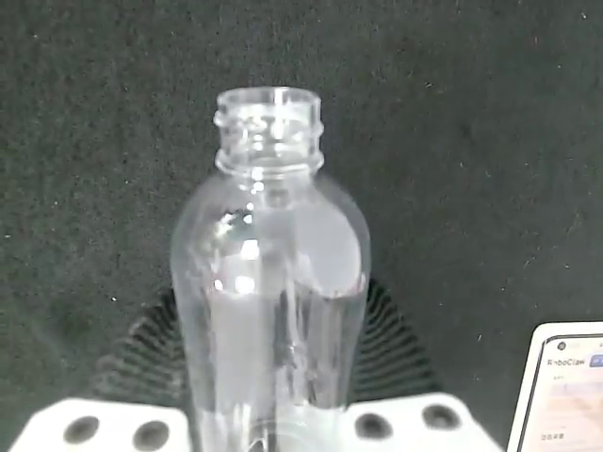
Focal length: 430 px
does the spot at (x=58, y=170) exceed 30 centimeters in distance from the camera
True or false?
False.
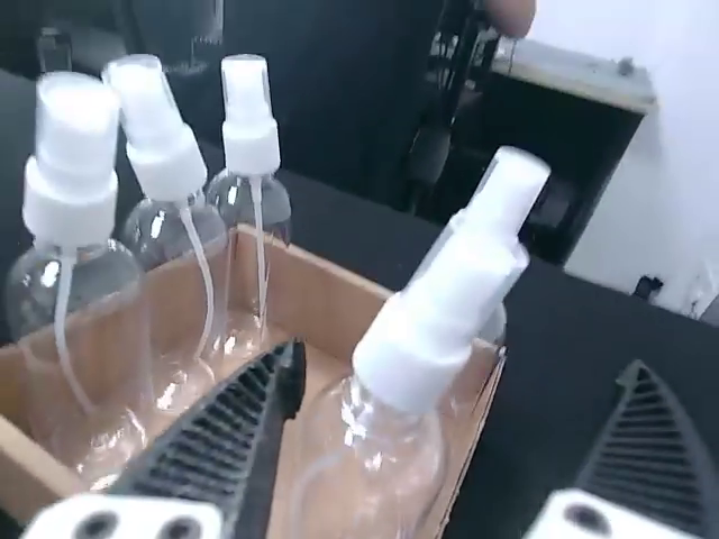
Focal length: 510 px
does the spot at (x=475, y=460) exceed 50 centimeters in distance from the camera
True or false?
False.
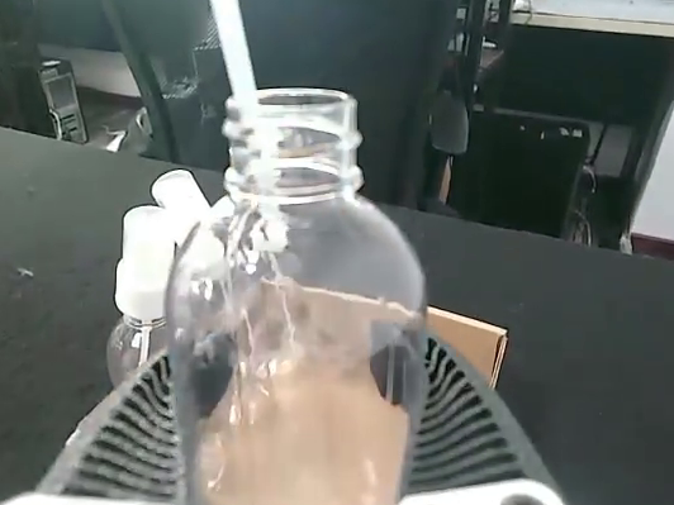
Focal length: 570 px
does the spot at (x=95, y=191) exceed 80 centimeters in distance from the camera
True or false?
False.
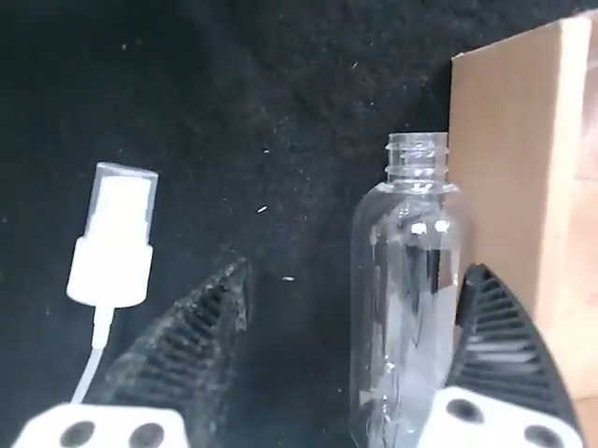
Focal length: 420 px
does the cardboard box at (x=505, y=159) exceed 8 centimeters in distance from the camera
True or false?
True.
